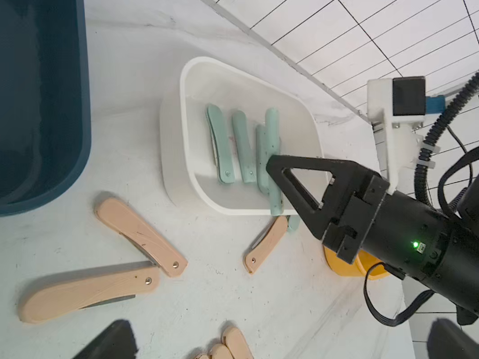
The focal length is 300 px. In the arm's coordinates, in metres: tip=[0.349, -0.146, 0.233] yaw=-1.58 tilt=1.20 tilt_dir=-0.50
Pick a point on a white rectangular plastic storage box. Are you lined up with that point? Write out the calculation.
White rectangular plastic storage box: pixel (212, 82)
Spot straight below the gripper: (45, 335)
Offset right in the image: about 0.083 m
Offset up in the image: about 0.250 m
Image right, in the arm's axes = (cos(yaw), sin(yaw)) = (cos(-1.58), sin(-1.58)) = (-0.009, -1.000)
Image up, in the arm's axes = (-sin(yaw), cos(yaw)) = (1.000, -0.009)
Move = offset right * image right + offset up * image up = 0.083 * (-0.009, -1.000) + 0.250 * (1.000, -0.009) = (0.249, -0.085) m
Goal = tip + move = (0.349, -0.146) + (0.249, -0.085) = (0.598, -0.231) m
Distance to move = sqrt(0.249^2 + (-0.085)^2) = 0.263 m
Lined up (within 0.02 m)? 0.263 >= 0.02, so no
